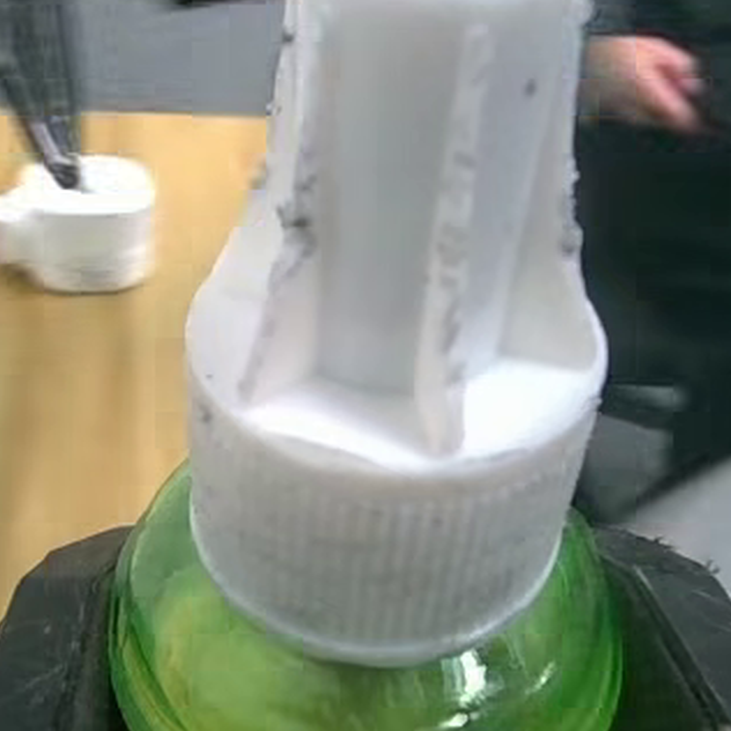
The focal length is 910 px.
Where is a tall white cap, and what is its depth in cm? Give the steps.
Position in the image: (396, 345)
Edges: (197, 298), (584, 298)
Size in pixels = 584 - 197 = 387 px
Real size: about 2.5 cm
Depth = focal length * real size / size in pixels = 910 * 2.5 / 387 = 5.9 cm
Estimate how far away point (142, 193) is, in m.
0.403
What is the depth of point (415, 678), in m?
0.062
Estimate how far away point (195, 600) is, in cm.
6.7
